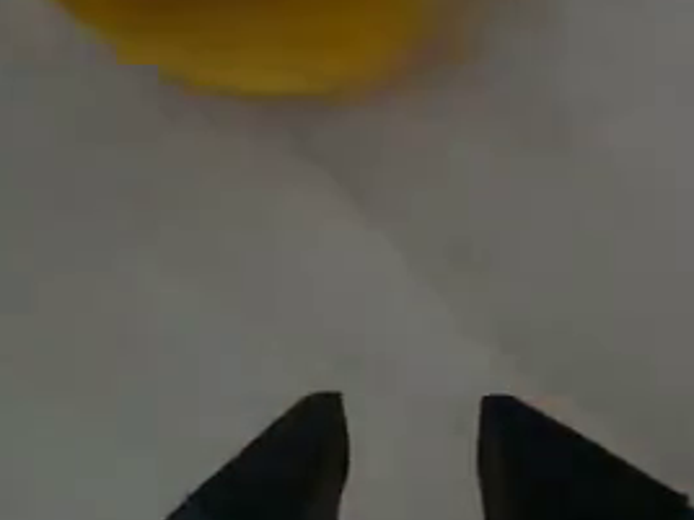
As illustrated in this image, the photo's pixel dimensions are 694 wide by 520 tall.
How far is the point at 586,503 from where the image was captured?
74mm

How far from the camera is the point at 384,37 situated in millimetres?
205

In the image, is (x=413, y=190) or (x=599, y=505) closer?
(x=599, y=505)

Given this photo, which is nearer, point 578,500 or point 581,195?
point 578,500

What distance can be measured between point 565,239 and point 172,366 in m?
0.103

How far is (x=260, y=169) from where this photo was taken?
0.224m

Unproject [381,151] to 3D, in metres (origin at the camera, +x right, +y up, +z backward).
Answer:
(0.009, 0.028, -0.218)

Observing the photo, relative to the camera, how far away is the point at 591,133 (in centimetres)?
20.6

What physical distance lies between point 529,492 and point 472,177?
13.4cm

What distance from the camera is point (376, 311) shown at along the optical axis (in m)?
0.206

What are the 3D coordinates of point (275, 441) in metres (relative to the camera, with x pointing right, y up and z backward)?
(-0.007, -0.019, -0.087)

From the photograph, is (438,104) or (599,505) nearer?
(599,505)

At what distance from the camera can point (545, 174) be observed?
0.206 metres

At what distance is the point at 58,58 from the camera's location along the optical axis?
0.800 ft

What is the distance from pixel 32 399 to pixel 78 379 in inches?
0.58

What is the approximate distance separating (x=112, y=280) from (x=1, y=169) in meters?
0.050

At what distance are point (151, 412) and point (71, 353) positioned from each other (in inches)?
1.16

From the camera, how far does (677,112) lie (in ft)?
0.662

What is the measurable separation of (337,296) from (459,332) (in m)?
0.032

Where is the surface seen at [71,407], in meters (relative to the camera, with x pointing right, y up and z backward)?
(-0.073, -0.039, -0.218)

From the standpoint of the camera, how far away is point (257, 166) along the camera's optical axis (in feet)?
0.736
